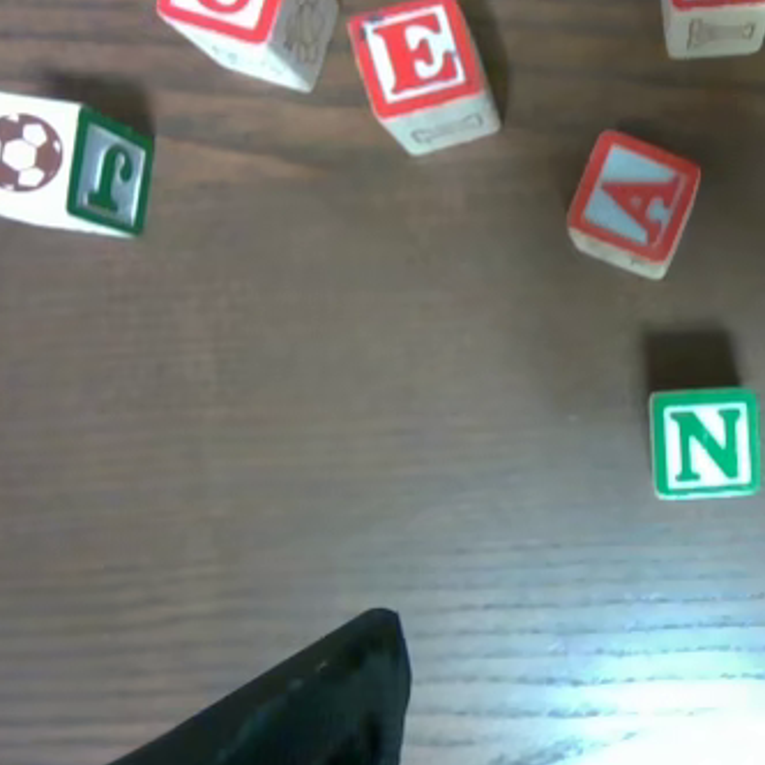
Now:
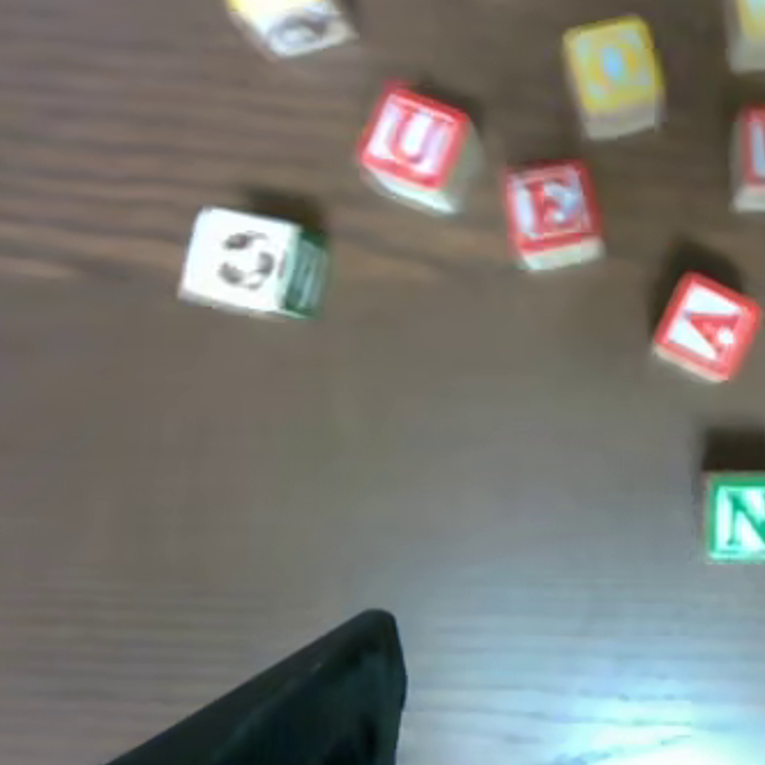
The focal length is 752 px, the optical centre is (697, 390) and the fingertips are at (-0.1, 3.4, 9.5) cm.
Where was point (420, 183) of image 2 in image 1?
[246, 40]
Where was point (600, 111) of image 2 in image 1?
out of view
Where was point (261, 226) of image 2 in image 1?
[34, 108]
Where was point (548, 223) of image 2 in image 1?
[415, 77]
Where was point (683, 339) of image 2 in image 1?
[602, 219]
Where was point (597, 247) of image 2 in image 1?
[490, 113]
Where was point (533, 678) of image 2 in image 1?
[459, 664]
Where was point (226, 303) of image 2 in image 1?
[15, 218]
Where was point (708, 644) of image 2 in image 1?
[673, 606]
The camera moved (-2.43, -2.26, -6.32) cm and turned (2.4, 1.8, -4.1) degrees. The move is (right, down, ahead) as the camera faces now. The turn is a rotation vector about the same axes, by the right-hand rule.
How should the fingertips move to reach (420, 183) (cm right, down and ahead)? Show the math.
Same point in image 1: (246, 40)
Lens distortion: small
Without the rotation = (246, 40) rotated by (-2.4, -1.8, 4.1) degrees = (248, 40)
Parallax in x = 248 - 420 = -172 px
Pixels from centre = 248 - 697 = -449 px
Depth = (focal length * move right - pixels from centre * move ahead) / parallax = (752 * (-2.43) - (-449) * (-6.32)) / (-172) = (-1827.36 - 2837.68) / (-172) = -4665.04 / (-172) = 27.1 cm
Right of the camera = (x - centre x) * depth / focal length = (420 - 697) * 27.1 / 752 = -10.0 cm
Down from the camera = (y - centre y) * depth / focal length = (183 - 390) * 27.1 / 752 = -7.5 cm
Offset = (right, down, depth) - fingertips = (-10.0, -7.5, 27.1) - (-0.1, 3.4, 9.5) = (-9.9, -10.9, 17.6) cm
Between the fingers? no
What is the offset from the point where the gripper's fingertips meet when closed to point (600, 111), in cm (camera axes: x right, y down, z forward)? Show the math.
Same point in image 1: out of view, so can't triangulate
Depth by eye: about 27.3 cm
Right of the camera = (x - centre x) * depth / focal length = (600 - 697) * 27.3 / 752 = -3.5 cm
Down from the camera = (y - centre y) * depth / focal length = (111 - 390) * 27.3 / 752 = -10.1 cm
Offset = (right, down, depth) - fingertips = (-3.5, -10.1, 27.3) - (-0.1, 3.4, 9.5) = (-3.4, -13.5, 17.8) cm
Between the fingers? no
